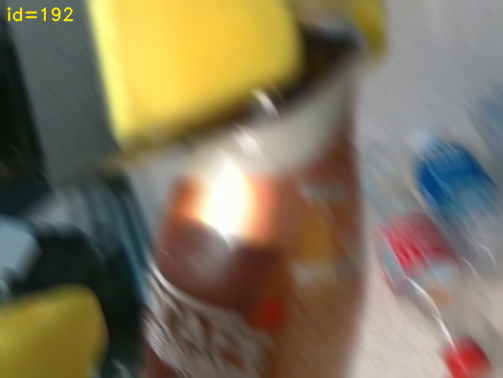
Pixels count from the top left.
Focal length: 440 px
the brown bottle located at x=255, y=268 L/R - left
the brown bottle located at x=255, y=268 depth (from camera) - 3.7 inches
